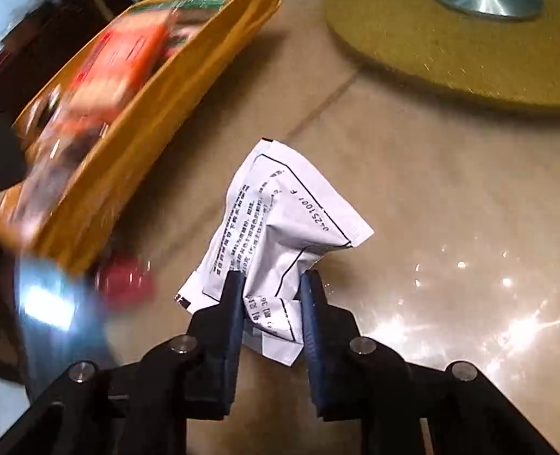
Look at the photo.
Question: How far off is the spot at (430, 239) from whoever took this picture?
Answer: 16.1 centimeters

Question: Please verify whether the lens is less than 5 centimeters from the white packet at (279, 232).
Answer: Nope

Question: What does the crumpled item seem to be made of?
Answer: It seems to be made of thin paper or a flexible paper-like film.

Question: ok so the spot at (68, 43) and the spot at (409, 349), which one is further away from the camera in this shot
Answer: The spot at (68, 43)

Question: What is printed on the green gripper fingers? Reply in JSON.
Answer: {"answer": null, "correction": "The gripper fingers are black, not green, and no printing is visible on them."}

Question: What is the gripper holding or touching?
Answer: The gripper has a crumpled white packet with black print between its fingers.

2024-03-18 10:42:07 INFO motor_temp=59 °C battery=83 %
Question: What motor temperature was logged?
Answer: The logged motor temperature was 59 °C.

